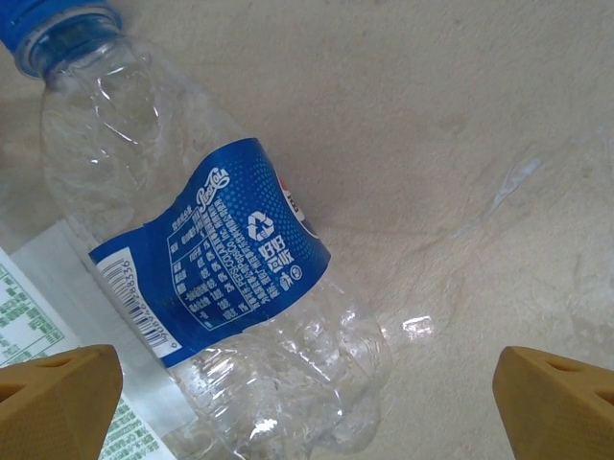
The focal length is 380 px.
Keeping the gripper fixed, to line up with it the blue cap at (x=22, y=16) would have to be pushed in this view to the right.
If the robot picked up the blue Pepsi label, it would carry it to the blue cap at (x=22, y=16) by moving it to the left in the frame.
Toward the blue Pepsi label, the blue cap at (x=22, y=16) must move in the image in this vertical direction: down.
